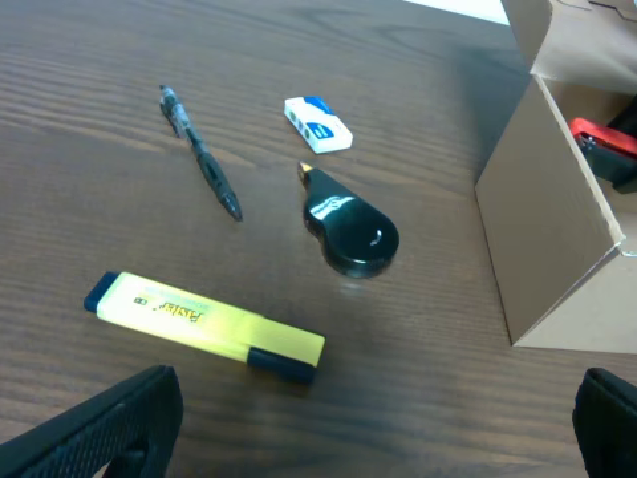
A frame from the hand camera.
Input: Which one, up or down in the camera frame, makes the tool point straight at the pen at <169, 104>?
Output: Up.
Input: Compute the lateral displacement of the pen at <169, 104> from the center of the fingertips.
Output: 0.149 meters left.
Input: Where does the eraser at <320, 126> lie vertically with respect to the gripper's line of approach, according to the wrist camera?
Output: 0.007 meters up.
Input: I need to center on the highlighter at <130, 300>. Shift left or right?
Output: Left.
Input: On which side, left or right, of the fingers is the eraser at <320, 126>?
Output: Left.
Input: What forward advance puts the fingertips level with the pen at <169, 104>?
Output: Around 0.249 meters.
